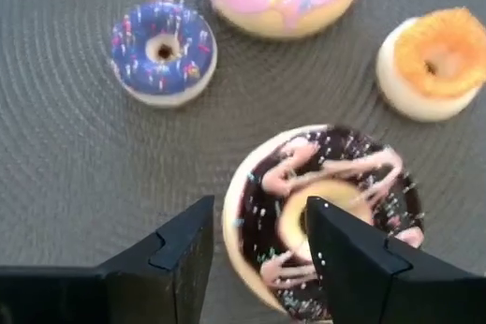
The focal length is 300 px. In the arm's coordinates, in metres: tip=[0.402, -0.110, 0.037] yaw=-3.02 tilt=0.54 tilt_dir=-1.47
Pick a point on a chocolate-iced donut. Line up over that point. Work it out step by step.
Chocolate-iced donut: at (321, 160)
Where the gripper would land: (259, 211)
Error right in the image ≈ 0.024 m
Error up in the image ≈ 0.019 m
Image right, in the arm's axes = (cos(yaw), sin(yaw)) = (cos(-3.02), sin(-3.02)) = (-0.993, -0.121)
Image up, in the arm's axes = (-sin(yaw), cos(yaw)) = (0.121, -0.993)
Move = error right × image right + error up × image up = 0.024 × (-0.993, -0.121) + 0.019 × (0.121, -0.993) = (-0.022, -0.022) m
Target = tip + move = (0.402, -0.110) + (-0.022, -0.022) = (0.380, -0.132) m
Distance to move = √((-0.022)² + (-0.022)²) = 0.031 m
Lined up before moving (within 0.02 m)? 0.031 ≥ 0.02, so no
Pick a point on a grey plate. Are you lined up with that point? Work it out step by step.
Grey plate: at (67, 166)
Where the gripper would land: (259, 211)
Error right in the image ≈ -0.087 m
Error up in the image ≈ 0.022 m
Image right, in the arm's axes = (cos(yaw), sin(yaw)) = (cos(-3.02), sin(-3.02)) = (-0.993, -0.121)
Image up, in the arm's axes = (-sin(yaw), cos(yaw)) = (0.121, -0.993)
Move = error right × image right + error up × image up = -0.087 × (-0.993, -0.121) + 0.022 × (0.121, -0.993) = (0.089, -0.011) m
Target = tip + move = (0.402, -0.110) + (0.089, -0.011) = (0.491, -0.121) m
Distance to move = √(0.089² + (-0.011)²) = 0.090 m
Lined up (within 0.02 m)? 0.090 ≥ 0.02, so no
